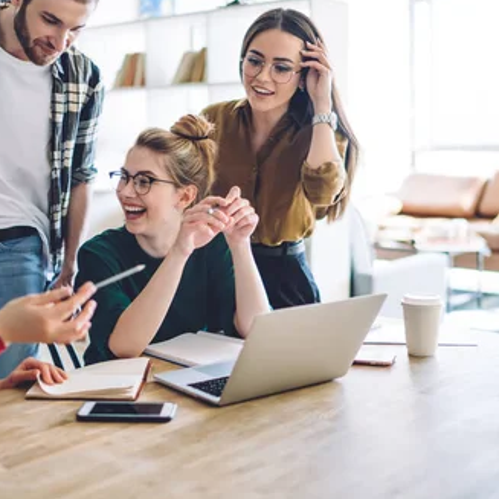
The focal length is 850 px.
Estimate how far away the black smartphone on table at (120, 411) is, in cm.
133.9
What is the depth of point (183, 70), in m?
4.879
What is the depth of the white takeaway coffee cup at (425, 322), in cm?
168.6
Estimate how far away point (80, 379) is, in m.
1.473
